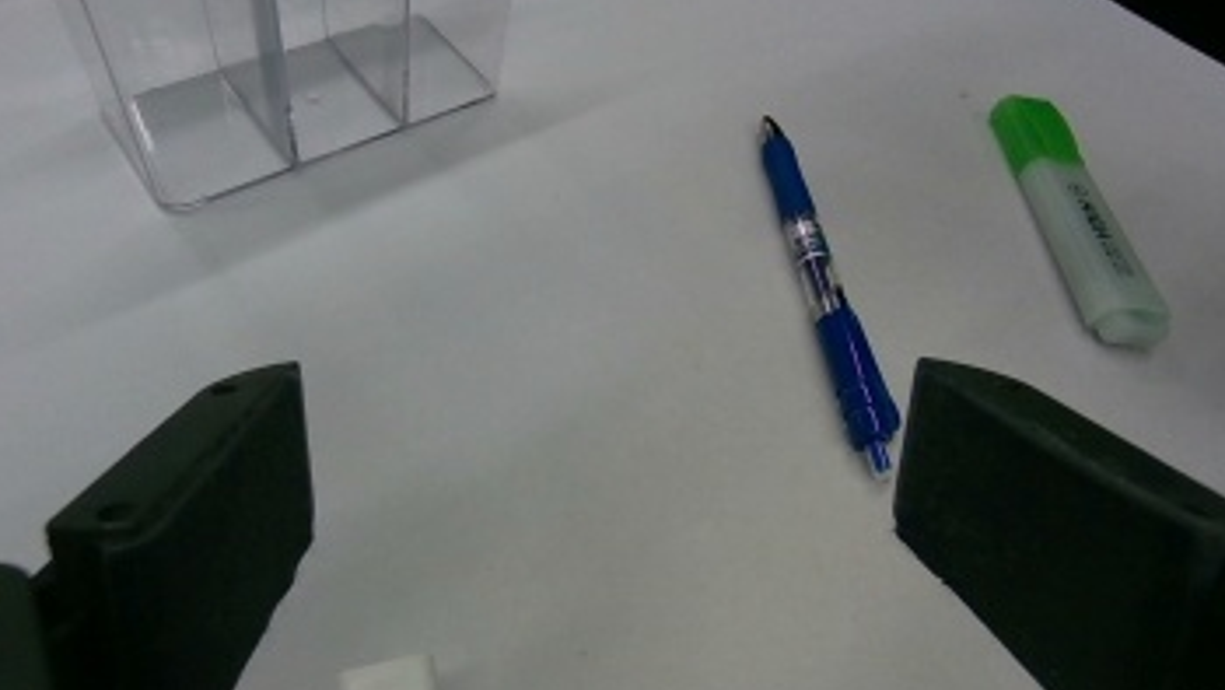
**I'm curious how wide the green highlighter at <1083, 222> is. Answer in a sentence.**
To grasp the green highlighter at <1083, 222>, the gripper must open about 26 mm.

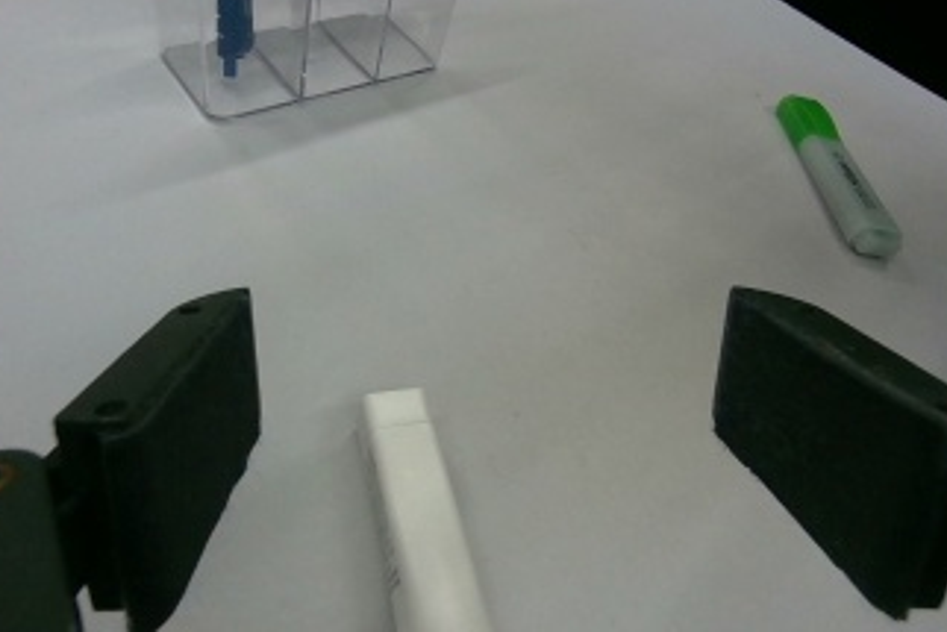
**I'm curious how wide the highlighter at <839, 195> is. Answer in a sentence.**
To grasp the highlighter at <839, 195>, the gripper must open about 26 mm.

